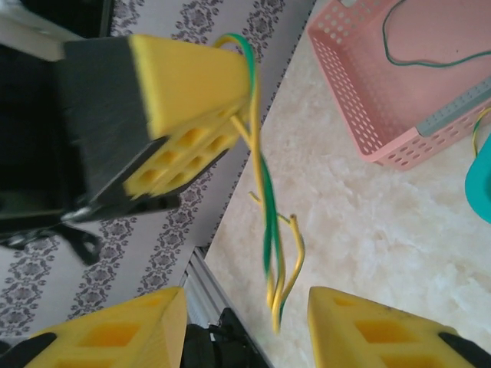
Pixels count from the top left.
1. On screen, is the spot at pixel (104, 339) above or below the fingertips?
In the image, the spot at pixel (104, 339) is below the fingertips.
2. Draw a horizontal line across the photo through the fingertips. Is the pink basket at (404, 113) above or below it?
The pink basket at (404, 113) appears above the fingertips in the photo.
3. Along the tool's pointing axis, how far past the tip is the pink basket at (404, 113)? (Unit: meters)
The pink basket at (404, 113) is 0.33 m ahead.
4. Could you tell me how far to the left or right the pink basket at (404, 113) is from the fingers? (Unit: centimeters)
21 cm right, approximately.
